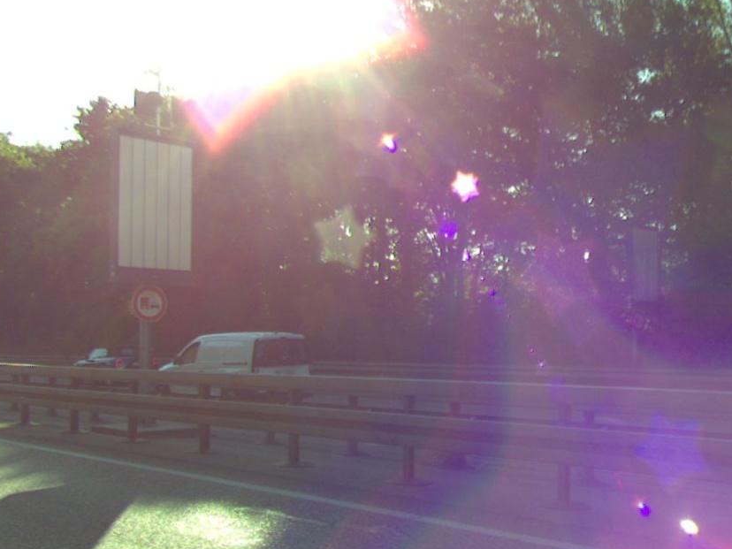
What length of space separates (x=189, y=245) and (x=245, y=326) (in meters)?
25.9

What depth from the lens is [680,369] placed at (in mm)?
23903

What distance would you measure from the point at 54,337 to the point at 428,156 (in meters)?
36.4

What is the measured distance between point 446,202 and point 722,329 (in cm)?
1022

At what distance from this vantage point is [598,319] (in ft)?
85.6

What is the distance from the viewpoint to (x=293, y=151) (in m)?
32.7

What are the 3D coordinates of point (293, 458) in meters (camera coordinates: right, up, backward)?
(-0.93, -2.41, -12.13)

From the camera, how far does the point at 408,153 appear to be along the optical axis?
26912 millimetres

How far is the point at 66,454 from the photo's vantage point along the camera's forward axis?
39.5ft

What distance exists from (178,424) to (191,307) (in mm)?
33001

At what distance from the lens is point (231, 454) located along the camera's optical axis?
40.5 ft

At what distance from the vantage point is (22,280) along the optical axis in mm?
54292

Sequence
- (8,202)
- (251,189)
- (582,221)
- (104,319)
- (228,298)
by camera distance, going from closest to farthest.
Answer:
(582,221), (251,189), (228,298), (104,319), (8,202)

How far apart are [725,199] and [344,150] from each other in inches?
500

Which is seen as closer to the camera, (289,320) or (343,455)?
(343,455)

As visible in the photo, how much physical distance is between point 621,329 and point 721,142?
6.02 m

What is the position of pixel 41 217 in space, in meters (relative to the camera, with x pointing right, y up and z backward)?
(-18.88, 3.24, -56.48)

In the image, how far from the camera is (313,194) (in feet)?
93.7

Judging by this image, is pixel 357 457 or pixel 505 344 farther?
pixel 505 344

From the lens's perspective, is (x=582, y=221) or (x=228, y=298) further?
(x=228, y=298)

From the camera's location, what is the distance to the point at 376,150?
2865 centimetres

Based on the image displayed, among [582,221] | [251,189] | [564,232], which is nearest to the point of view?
[582,221]

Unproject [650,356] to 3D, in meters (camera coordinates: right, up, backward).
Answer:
(8.30, -2.33, -24.82)
